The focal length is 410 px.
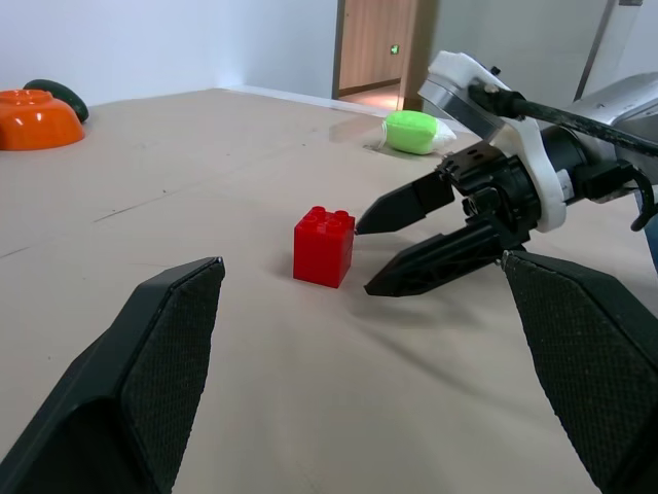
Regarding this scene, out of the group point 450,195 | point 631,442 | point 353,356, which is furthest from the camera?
point 450,195

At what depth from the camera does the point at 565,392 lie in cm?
7.6

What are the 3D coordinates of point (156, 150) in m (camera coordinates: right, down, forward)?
(-0.199, -0.111, 0.468)

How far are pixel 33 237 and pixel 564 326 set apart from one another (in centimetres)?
33.0

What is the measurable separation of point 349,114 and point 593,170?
536mm

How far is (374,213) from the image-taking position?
11.25 inches

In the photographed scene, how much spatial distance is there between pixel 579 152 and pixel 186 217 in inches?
10.69

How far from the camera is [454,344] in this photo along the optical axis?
21.3 centimetres

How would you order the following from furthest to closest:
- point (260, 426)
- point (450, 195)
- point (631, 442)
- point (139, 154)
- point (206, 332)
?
point (139, 154) > point (450, 195) > point (260, 426) > point (206, 332) > point (631, 442)

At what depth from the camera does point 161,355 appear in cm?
6.7

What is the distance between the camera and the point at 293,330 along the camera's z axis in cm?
21.6

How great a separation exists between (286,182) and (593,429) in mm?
355

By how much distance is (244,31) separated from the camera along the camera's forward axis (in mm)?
861

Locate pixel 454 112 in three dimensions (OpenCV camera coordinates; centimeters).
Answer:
(6.9, -7.4, 22.2)

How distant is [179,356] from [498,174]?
0.19 metres

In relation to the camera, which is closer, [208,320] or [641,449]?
[641,449]

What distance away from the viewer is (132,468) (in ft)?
0.20

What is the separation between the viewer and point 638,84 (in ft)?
0.74

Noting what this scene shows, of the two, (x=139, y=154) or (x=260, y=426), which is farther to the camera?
(x=139, y=154)

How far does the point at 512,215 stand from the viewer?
21.5 centimetres

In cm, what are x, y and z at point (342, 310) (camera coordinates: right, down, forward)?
(0.8, 3.6, 23.3)

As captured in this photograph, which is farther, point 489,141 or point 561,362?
point 489,141

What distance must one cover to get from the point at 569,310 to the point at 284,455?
0.390 feet
